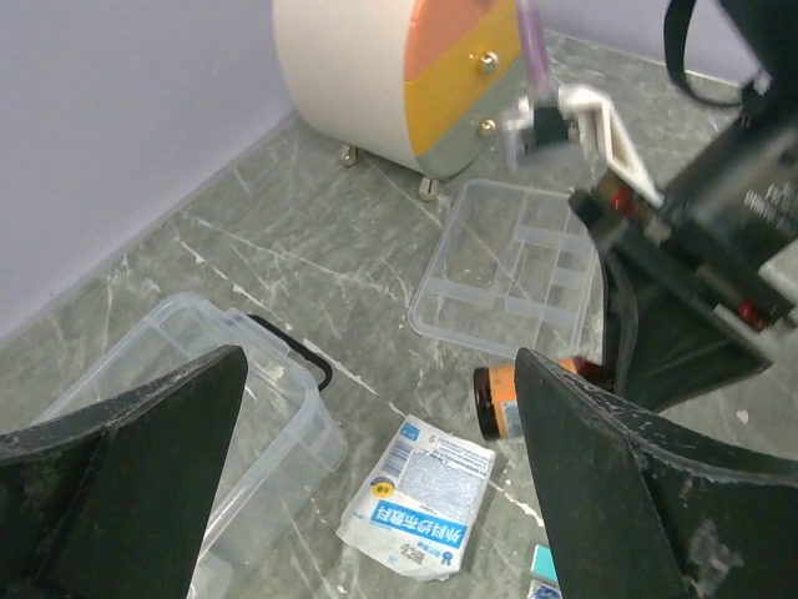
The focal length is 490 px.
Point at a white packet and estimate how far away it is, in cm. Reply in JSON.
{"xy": [408, 518], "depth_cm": 37.3}
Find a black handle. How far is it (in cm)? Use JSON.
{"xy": [312, 356], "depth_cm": 47.7}
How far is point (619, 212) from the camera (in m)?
0.207
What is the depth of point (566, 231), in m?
0.526
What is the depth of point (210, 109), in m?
0.613
